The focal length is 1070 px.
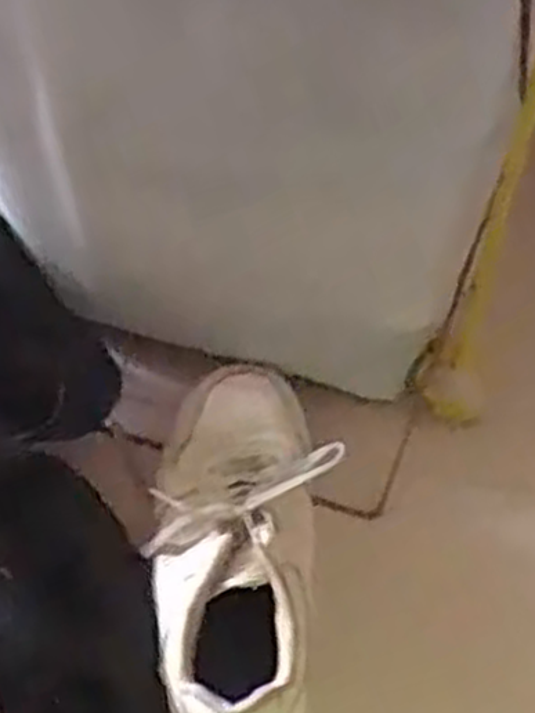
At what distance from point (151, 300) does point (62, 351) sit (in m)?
0.072

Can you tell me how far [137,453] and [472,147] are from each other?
33.0 cm

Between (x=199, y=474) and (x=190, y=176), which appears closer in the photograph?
(x=190, y=176)

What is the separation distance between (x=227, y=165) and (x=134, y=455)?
254 millimetres

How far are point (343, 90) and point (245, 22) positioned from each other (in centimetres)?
6.5

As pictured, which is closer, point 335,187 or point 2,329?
point 335,187

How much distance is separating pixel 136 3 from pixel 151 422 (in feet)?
1.050

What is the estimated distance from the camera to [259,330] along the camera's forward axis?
72.2 centimetres

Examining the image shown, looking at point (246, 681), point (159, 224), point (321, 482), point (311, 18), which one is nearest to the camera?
point (311, 18)

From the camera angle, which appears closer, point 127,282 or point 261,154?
point 261,154

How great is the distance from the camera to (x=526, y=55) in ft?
1.816

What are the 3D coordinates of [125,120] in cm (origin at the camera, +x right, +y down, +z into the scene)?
(-8.2, -13.5, 60.8)

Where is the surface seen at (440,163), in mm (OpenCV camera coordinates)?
(98, -109, 607)

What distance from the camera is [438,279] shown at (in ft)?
2.267

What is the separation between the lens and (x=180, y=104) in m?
0.580

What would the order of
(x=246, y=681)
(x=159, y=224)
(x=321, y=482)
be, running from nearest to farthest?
(x=246, y=681)
(x=159, y=224)
(x=321, y=482)

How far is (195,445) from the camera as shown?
774 mm

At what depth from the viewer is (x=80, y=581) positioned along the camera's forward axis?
25.66 inches

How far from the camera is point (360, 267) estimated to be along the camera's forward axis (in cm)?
67.6

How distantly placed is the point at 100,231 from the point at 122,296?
5.3 centimetres

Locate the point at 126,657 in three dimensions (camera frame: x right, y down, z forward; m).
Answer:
(-0.084, 0.180, 0.634)

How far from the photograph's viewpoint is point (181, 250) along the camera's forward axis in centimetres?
66.6

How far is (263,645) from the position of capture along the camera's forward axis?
23.07 inches
